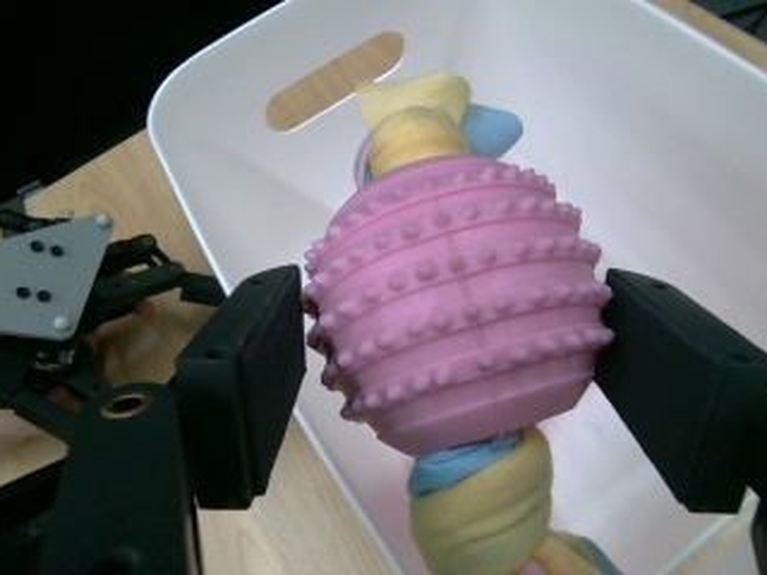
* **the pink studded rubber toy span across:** 2.0 inches.
